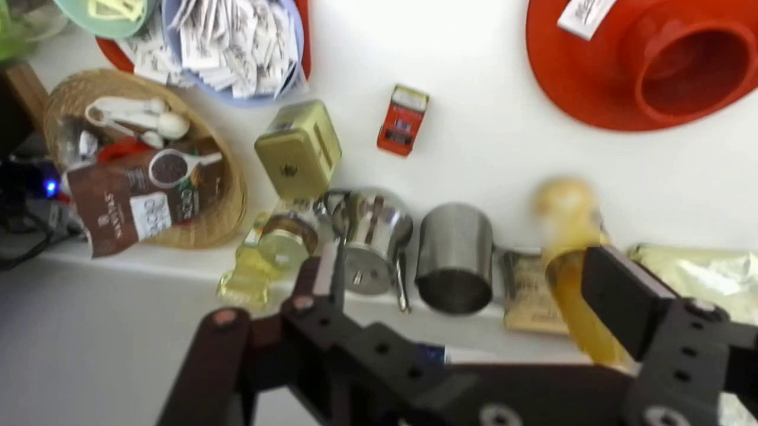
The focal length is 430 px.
Input: The length of the steel pitcher is what (cm)?
Output: Approx. 15.5cm
Input: Determine the physical width of the steel pitcher. Report lengths in cm.
Output: Approx. 9.5cm
Input: hey which is further back, the red plate or the steel pitcher
Output: The steel pitcher
Input: Tell me the distance between the red plate located at (568, 71) and the steel pitcher located at (455, 254). Report lengths in cm.
Output: Approx. 24.2cm
